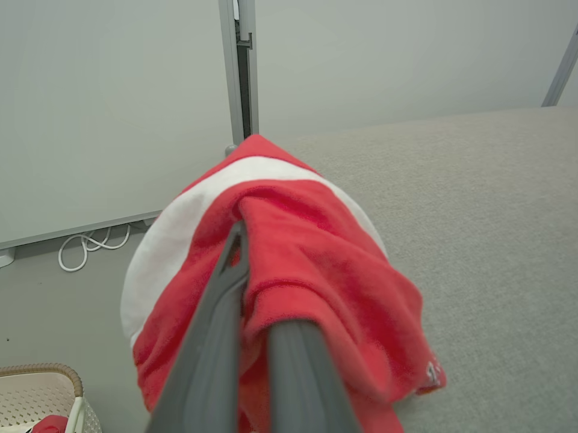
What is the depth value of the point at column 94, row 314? Depth: 61.5 cm.
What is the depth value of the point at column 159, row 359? Depth: 10.1 cm.
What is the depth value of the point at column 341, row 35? Depth: 70.5 cm.
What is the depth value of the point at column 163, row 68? Depth: 61.0 cm.
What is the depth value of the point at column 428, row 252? Depth: 27.3 cm.
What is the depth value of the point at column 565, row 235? Depth: 29.4 cm.
